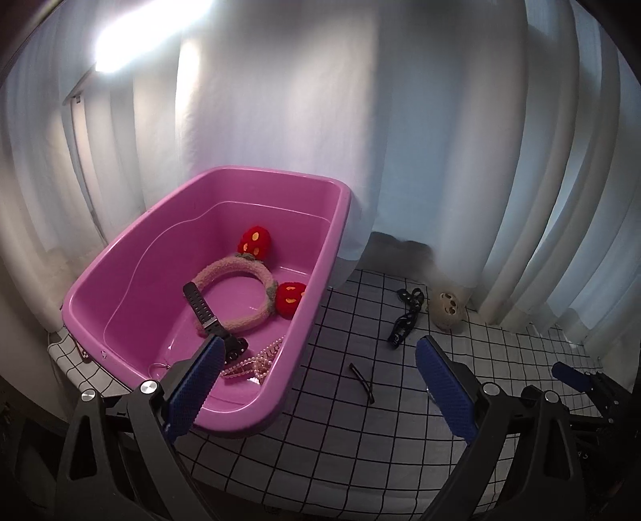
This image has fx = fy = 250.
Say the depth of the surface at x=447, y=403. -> 73 millimetres
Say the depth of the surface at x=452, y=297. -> 406 millimetres
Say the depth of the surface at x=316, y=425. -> 272 millimetres
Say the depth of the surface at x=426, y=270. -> 463 millimetres
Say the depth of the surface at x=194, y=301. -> 308 millimetres
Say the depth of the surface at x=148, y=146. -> 371 millimetres
